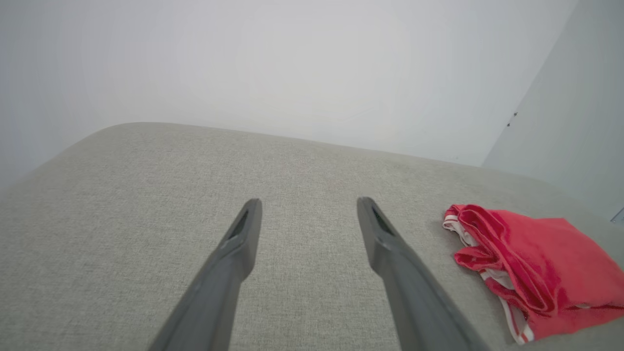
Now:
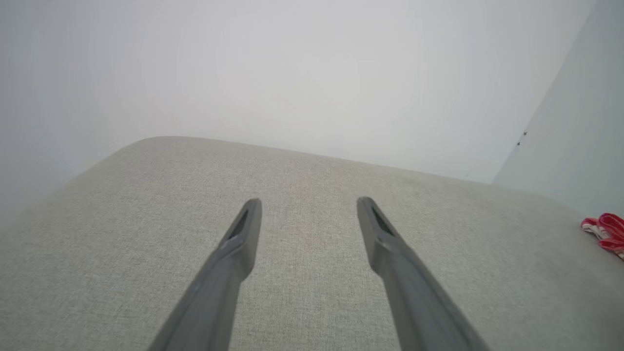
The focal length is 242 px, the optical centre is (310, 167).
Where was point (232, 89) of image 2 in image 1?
[208, 69]
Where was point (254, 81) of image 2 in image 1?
[232, 60]
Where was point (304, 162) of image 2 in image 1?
[287, 148]
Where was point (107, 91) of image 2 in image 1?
[69, 74]
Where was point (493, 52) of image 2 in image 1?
[486, 28]
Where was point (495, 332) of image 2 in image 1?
[490, 328]
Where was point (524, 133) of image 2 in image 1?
[514, 114]
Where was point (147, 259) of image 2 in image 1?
[101, 265]
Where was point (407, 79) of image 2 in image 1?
[396, 57]
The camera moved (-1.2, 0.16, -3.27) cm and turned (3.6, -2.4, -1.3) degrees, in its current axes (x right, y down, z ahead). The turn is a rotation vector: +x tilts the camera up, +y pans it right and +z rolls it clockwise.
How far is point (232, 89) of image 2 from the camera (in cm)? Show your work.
Same point in image 1: (208, 69)
Lens distortion: small
Corrected for the turn = (208, 69) rotated by (-3.6, 2.4, 1.3) degrees = (224, 86)
Disparity in x = 224 − 232 = -8 px, too small to triangulate
Estimated depth ≈ 64.9 cm
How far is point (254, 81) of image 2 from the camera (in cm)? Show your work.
Same point in image 1: (232, 60)
Lens distortion: small
Corrected for the turn = (232, 60) rotated by (-3.6, 2.4, 1.3) degrees = (247, 77)
Disparity in x = 247 − 254 = -7 px, too small to triangulate
Estimated depth ≈ 64.1 cm
